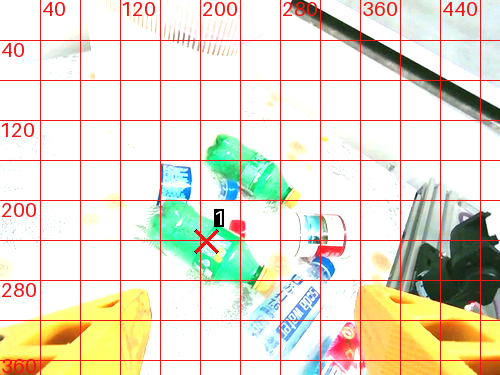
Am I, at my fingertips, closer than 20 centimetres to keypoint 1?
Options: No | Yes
No
